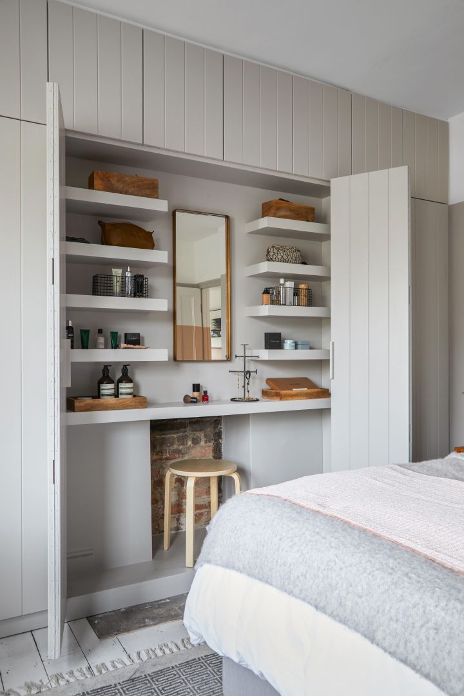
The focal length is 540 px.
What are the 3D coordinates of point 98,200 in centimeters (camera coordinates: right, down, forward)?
(-68, -75, 275)

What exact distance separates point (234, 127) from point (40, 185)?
1189 millimetres

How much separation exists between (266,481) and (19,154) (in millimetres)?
2319

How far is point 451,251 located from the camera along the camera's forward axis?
3965mm

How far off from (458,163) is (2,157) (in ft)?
10.1

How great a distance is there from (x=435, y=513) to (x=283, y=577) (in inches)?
18.1

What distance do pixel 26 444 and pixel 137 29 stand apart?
2153 mm

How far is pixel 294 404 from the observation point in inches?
131

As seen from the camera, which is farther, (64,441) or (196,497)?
(196,497)

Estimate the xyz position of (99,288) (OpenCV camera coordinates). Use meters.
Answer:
(-0.70, -0.32, 2.87)

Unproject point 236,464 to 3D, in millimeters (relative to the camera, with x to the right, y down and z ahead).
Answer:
(26, 715, 3316)

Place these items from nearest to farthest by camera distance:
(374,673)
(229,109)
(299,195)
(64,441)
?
(374,673) → (64,441) → (229,109) → (299,195)

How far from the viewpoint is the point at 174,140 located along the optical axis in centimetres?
290

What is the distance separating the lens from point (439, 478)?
1923mm

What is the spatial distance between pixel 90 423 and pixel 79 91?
163 centimetres

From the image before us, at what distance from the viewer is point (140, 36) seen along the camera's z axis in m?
2.78

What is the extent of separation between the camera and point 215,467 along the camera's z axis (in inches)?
120

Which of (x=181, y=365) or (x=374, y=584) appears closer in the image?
(x=374, y=584)

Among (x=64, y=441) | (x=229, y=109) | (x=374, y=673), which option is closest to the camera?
(x=374, y=673)

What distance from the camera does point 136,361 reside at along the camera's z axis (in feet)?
10.1

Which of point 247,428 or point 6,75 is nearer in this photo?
point 6,75

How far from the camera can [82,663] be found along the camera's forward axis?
219 cm

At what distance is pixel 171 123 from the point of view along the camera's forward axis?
2.89 metres
